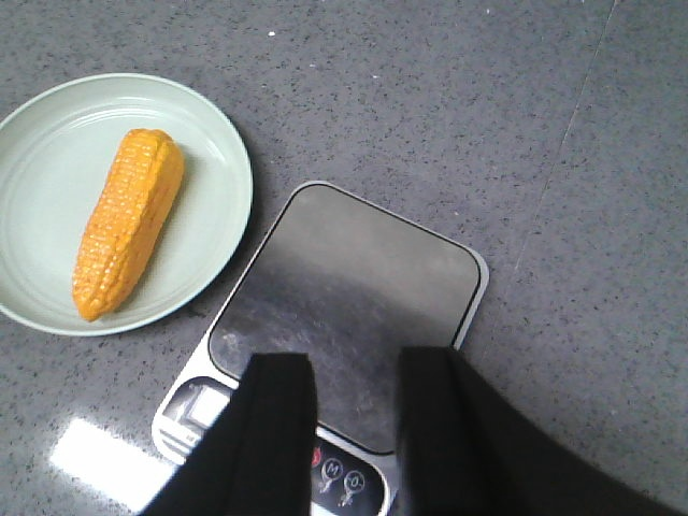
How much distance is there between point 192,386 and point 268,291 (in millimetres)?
72

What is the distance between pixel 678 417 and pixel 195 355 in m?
0.31

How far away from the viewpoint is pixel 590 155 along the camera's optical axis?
0.41 metres

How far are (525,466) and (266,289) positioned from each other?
10.44 inches

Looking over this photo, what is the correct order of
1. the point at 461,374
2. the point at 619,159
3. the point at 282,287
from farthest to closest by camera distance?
the point at 619,159 > the point at 282,287 > the point at 461,374

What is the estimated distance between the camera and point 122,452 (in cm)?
32.9

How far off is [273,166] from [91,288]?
0.15m

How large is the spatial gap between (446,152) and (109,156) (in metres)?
0.25

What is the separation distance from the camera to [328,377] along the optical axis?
31.4cm

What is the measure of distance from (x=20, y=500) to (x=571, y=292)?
1.234 ft

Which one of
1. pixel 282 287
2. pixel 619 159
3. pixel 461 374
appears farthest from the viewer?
pixel 619 159

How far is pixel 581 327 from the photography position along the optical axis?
36.2cm

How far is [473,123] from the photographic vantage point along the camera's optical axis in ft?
1.37

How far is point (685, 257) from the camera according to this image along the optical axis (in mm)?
381

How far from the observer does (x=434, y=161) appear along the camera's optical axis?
0.40 metres

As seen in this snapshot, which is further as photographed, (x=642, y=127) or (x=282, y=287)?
(x=642, y=127)

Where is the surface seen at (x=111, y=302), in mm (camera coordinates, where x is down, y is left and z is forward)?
(36, 145, 336)

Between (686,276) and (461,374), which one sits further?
(686,276)

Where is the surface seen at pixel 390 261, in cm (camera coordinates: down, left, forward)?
(1.0, -3.2, 33.7)

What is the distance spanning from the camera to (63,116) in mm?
407

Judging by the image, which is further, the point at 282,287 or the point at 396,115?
the point at 396,115

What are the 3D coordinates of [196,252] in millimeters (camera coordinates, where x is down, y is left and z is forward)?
(5, 100, 367)

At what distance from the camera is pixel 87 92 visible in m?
0.41
